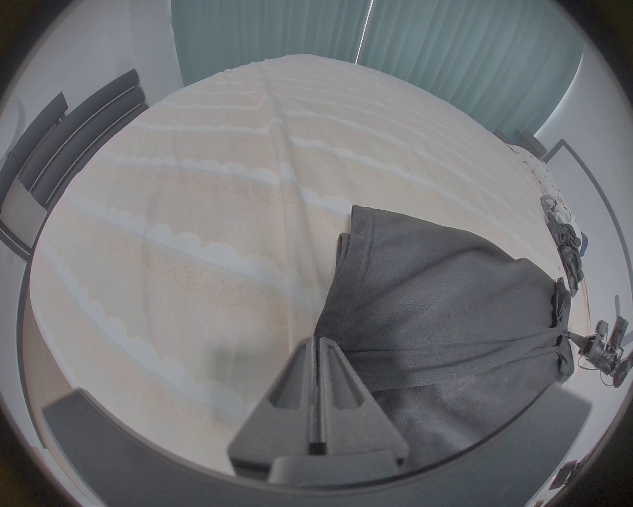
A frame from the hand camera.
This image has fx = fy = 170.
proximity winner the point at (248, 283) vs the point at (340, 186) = point at (248, 283)
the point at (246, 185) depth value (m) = 0.13
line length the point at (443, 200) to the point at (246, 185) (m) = 0.21
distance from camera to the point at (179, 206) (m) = 0.11
